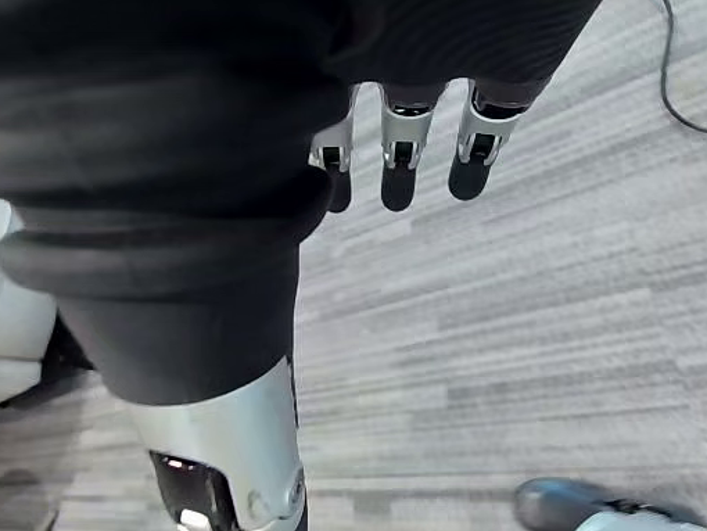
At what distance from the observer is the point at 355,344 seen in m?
0.721

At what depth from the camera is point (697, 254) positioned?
506 mm

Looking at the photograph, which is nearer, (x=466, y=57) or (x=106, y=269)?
(x=106, y=269)

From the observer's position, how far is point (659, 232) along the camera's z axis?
1.757 feet

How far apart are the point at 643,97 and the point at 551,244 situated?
242 millimetres

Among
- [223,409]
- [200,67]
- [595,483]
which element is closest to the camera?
[200,67]

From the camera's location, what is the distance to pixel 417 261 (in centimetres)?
70.8

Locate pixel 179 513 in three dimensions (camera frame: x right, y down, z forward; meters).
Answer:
(-0.033, 0.048, 0.078)

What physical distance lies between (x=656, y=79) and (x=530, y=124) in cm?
16.8

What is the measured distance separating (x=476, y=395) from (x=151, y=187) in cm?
60.4

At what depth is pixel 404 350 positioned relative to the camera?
2.179 feet

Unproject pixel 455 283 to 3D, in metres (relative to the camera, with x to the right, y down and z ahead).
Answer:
(0.160, 0.029, 0.658)

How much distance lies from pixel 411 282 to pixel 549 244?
21.6 centimetres

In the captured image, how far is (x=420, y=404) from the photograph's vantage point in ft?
2.033

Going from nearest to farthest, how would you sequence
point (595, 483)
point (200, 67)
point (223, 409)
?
point (200, 67) → point (223, 409) → point (595, 483)

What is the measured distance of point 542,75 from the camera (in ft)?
0.315

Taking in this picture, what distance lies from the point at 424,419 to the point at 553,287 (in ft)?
0.857

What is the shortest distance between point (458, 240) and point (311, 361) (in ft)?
1.112

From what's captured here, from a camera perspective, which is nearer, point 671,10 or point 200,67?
point 200,67

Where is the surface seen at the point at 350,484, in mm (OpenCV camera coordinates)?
(-5, 341, 638)

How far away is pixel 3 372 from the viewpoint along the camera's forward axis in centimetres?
103.0

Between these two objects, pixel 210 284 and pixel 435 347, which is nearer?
pixel 210 284

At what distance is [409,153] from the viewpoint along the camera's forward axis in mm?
171
